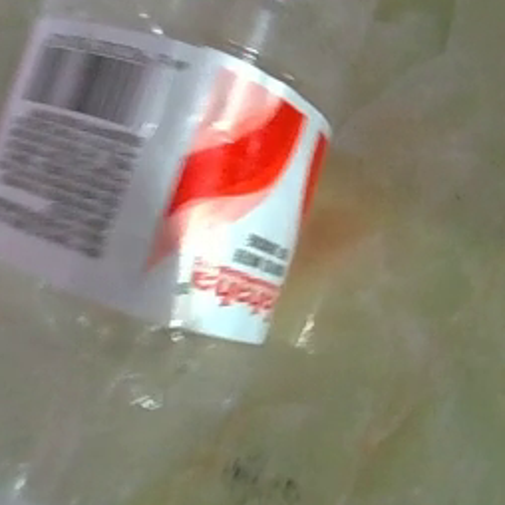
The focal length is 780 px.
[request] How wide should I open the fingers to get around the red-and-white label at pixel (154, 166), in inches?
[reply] 2.5
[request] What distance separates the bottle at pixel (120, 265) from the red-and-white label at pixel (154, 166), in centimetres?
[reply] 1.8
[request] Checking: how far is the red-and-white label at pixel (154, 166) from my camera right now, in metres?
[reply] 0.135
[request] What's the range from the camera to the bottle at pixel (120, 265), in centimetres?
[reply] 13.3
